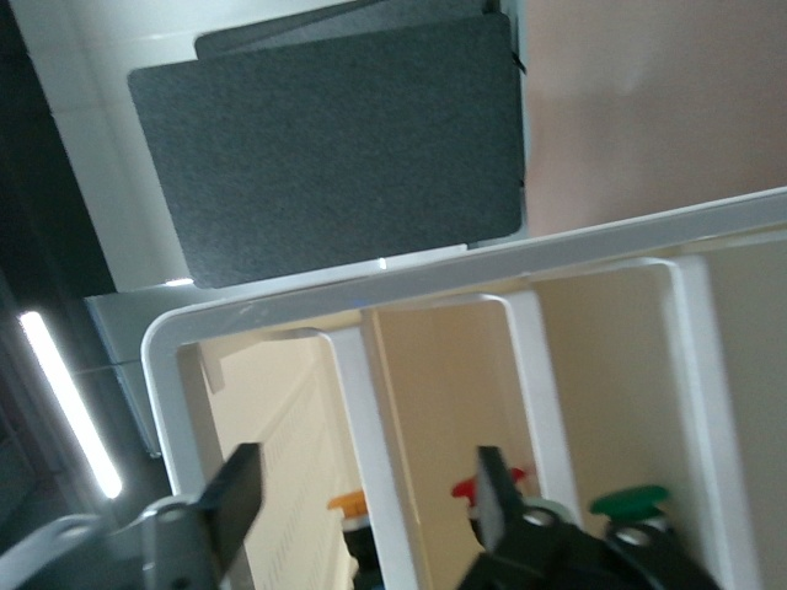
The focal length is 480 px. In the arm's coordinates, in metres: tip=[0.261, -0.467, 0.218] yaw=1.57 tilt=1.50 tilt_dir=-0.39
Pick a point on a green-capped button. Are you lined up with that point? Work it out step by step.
Green-capped button: pixel (632, 504)
Going straight down, the gripper lands: right of the picture
Gap right in the picture ≈ 0.038 m (as if seen from straight overhead; perspective puts the point's pixel left of the landing spot)
Gap up in the picture ≈ -0.070 m
Picture right, in the arm's axes = (cos(yaw), sin(yaw)) = (cos(1.57), sin(1.57)) = (0.001, 1.000)
Picture up, in the arm's axes = (-sin(yaw), cos(yaw)) = (-1.000, 0.001)
Move = gap right × picture right + gap up × picture up = 0.038 × (0.001, 1.000) + (-0.070) × (-1.000, 0.001) = (0.070, 0.038) m
New position = tip + move = (0.261, -0.467) + (0.070, 0.038) = (0.331, -0.429) m
Distance to move = √(0.070² + 0.038²) = 0.080 m
Lined up (within 0.02 m)? 0.080 ≥ 0.02, so no
